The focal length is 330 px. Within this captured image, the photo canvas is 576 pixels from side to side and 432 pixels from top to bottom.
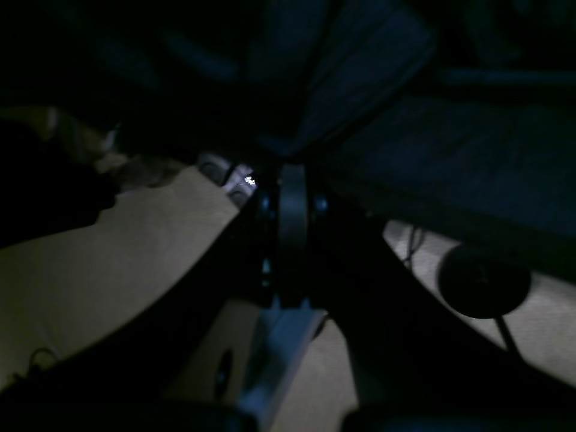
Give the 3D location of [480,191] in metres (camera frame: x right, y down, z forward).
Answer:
(0.080, -0.010, 0.134)

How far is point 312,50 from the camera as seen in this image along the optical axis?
13.5 cm

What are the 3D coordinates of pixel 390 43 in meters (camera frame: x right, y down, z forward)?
(0.040, -0.066, 0.125)

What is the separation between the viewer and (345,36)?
12.9cm

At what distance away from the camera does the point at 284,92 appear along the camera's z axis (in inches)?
5.70

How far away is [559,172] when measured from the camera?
0.124 metres

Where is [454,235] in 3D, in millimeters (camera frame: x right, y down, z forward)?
(74, 9, 143)

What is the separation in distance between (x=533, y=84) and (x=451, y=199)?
0.050 m

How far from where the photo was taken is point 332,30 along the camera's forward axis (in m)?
0.130

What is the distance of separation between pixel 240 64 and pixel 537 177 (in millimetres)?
133

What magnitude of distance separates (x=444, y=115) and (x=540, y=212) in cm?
5.6

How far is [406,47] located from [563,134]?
0.068 metres

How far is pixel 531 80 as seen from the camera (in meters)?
0.115

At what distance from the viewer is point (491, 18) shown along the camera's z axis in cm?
11.5

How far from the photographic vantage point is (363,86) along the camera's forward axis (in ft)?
0.433

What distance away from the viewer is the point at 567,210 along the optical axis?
0.127 m

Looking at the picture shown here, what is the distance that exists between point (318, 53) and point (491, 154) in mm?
81

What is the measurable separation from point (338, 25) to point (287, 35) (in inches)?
0.85
